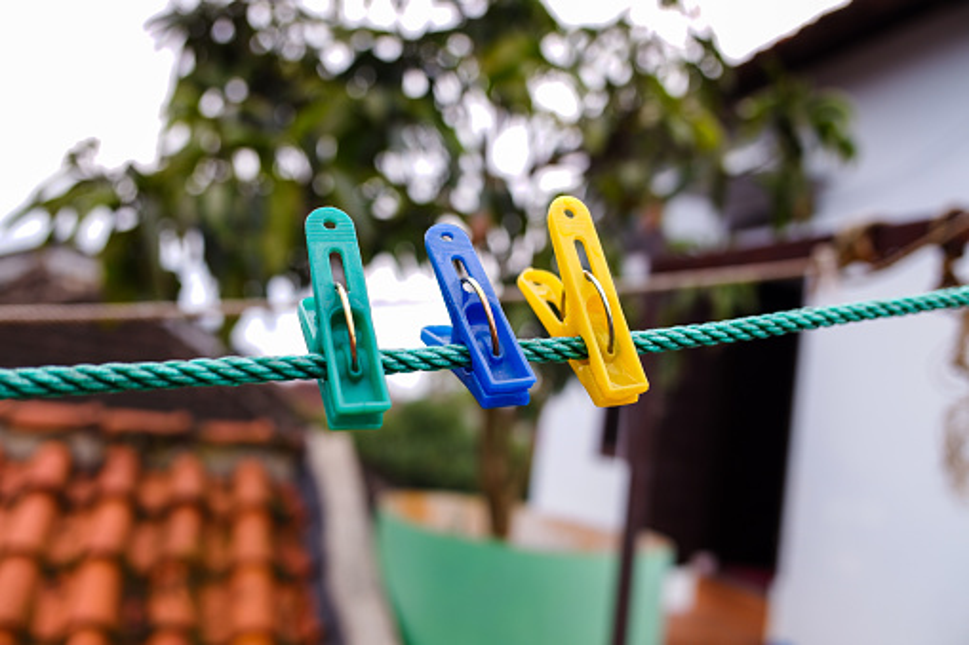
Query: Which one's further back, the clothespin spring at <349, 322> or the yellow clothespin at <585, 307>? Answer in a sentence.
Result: Between the clothespin spring at <349, 322> and the yellow clothespin at <585, 307>, the more distant from the lens is the yellow clothespin.
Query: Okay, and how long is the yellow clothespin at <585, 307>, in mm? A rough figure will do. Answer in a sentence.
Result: Lengthwise, the yellow clothespin at <585, 307> comes in at around 64 millimeters.
